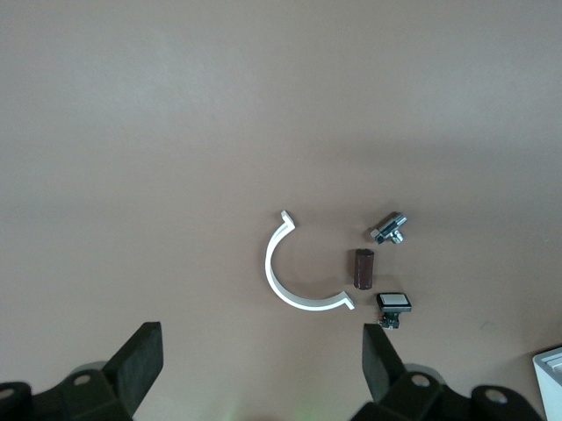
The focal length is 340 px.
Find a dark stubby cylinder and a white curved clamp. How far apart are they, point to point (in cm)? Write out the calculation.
Dark stubby cylinder: at (363, 254), depth ~ 54.2 cm
White curved clamp: at (342, 298), depth ~ 56.5 cm
Gap across the image ~ 8.1 cm
Depth gap = 56.5 - 54.2 = 2.3 cm
Distance = sqrt(gap across the image**2 + depth gap**2) = sqrt(8.1**2 + 2.3**2) = 8.4 cm
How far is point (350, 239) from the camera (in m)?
0.550
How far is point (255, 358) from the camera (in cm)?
61.4
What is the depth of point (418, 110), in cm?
49.5
